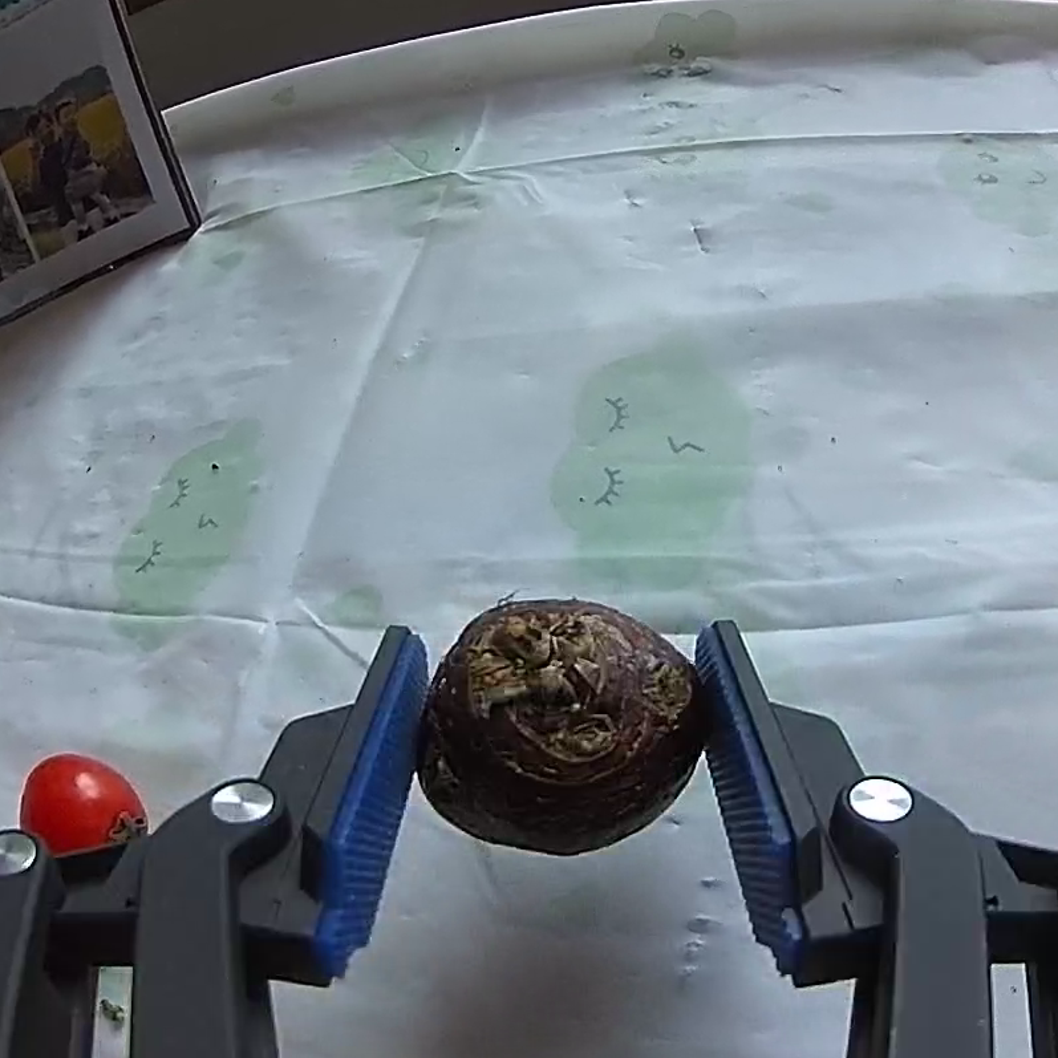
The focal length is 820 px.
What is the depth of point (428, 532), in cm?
18.3
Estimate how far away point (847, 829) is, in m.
0.073
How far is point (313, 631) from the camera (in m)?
0.171
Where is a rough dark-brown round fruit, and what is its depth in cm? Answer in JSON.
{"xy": [564, 733], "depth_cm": 10.2}
